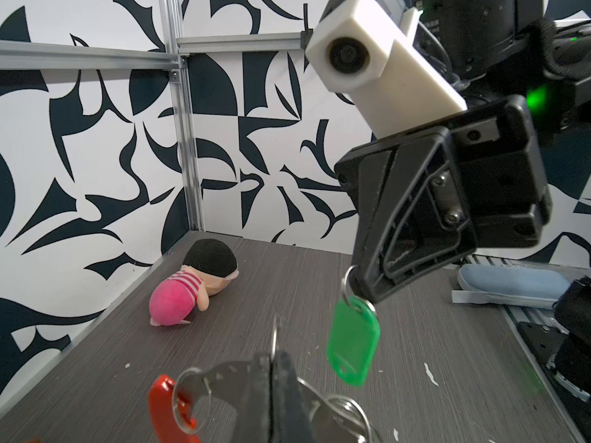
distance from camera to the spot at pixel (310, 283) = 0.614 meters
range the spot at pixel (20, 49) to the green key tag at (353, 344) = 0.499 meters
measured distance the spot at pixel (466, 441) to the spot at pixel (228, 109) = 0.722 meters
